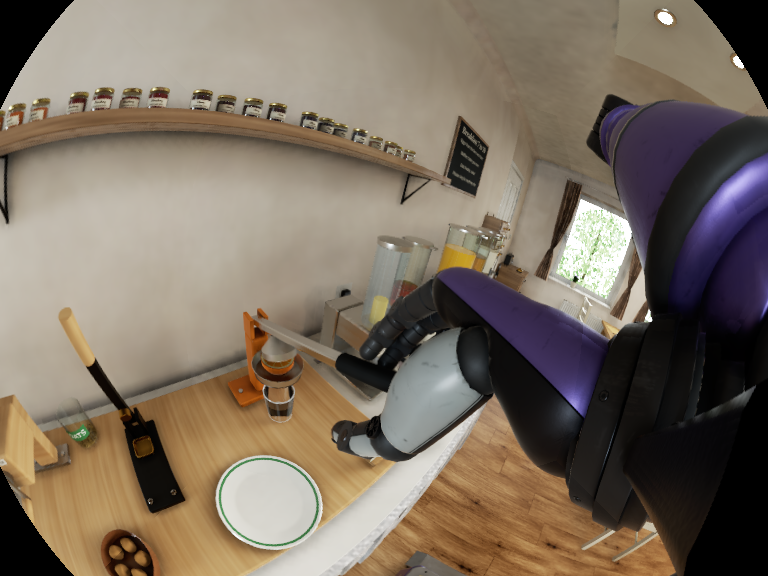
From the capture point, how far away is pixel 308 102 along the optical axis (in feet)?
1.712

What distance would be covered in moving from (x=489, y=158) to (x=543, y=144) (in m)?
1.499

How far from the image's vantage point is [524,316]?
104mm

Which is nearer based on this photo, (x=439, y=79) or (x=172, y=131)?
(x=172, y=131)

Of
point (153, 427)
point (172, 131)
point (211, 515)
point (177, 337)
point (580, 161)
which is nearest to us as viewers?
point (211, 515)

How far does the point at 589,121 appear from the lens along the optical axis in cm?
121.2

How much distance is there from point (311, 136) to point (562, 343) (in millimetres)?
548

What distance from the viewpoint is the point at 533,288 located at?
10.899ft

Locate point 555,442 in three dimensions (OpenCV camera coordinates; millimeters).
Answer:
(62, 56, 66)

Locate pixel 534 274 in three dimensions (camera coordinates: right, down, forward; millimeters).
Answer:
(2148, -193, 3206)

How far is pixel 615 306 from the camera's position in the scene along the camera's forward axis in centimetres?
248.6

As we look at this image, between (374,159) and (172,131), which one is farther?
(374,159)

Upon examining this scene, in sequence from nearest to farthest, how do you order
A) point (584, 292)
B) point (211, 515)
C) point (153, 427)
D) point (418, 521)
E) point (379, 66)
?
point (211, 515) → point (153, 427) → point (379, 66) → point (418, 521) → point (584, 292)

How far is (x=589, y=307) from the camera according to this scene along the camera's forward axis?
2237mm

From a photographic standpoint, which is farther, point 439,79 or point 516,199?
point 516,199

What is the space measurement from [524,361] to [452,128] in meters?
1.300

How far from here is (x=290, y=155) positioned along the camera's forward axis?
0.569m

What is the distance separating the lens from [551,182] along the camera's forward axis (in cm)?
284.5

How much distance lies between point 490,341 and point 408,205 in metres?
1.032

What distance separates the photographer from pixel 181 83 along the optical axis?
0.898 ft

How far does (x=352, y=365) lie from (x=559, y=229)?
3641mm

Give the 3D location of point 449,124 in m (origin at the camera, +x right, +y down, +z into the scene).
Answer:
(0.315, -0.786, 1.026)

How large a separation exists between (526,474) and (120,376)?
2.232 meters
